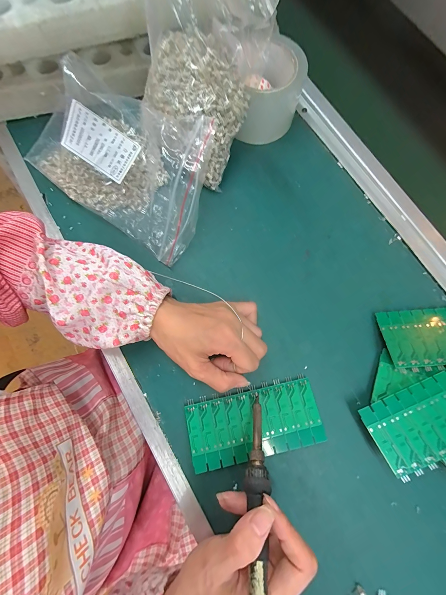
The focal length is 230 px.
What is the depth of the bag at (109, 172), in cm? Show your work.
Edge pixels: (27, 153), (195, 234)
Real size ~ 22.1 cm
Size in pixels = sqrt((195 - 27)**2 + (234 - 153)**2) = 187 px
Depth = focal length * real size / size in pixels = 230 * 22.1 / 187 = 27.2 cm
